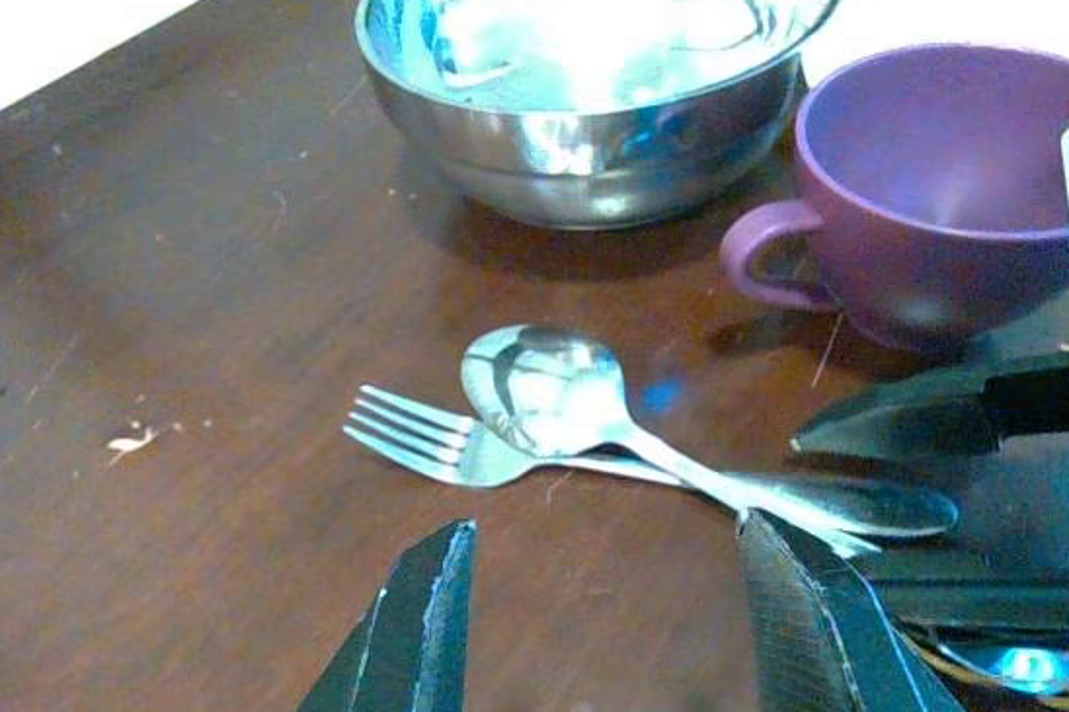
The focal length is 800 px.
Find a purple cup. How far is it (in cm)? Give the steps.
Position in the image: (931, 205)
Edges: (881, 341), (940, 45)
Size in pixels = sqrt((940 - 881)^2 + (341 - 45)^2) = 302 px
Actual size ≈ 9.6 cm
Depth = focal length * actual size / size in pixels = 800 * 9.6 / 302 = 25.4 cm
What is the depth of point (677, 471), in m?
0.237
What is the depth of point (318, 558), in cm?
23.9
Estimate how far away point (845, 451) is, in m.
0.230
